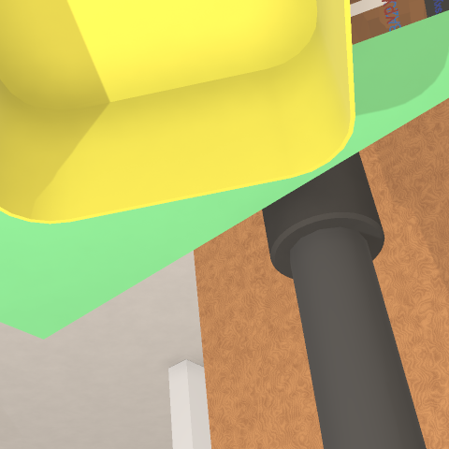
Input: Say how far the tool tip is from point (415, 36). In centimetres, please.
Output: Around 35.8 cm.
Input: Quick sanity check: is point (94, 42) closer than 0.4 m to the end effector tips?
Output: Yep.
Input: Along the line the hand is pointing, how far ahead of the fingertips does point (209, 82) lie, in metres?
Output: Around 0.306 m.
